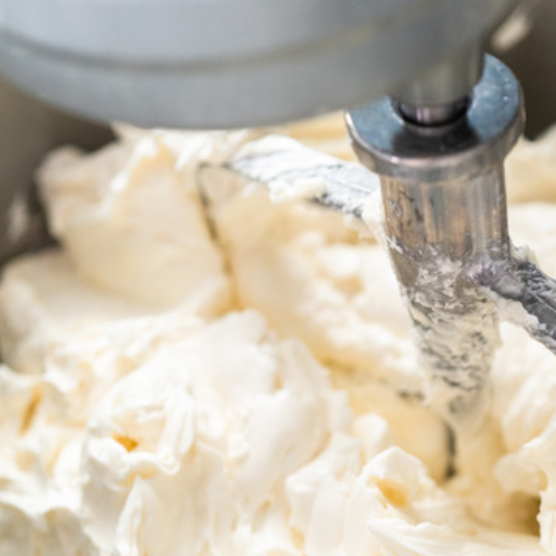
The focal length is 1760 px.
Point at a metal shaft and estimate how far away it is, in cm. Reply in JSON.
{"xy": [444, 222], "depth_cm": 37.4}
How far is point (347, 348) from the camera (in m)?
0.487
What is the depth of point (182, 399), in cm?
45.6
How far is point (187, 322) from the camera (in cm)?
48.7
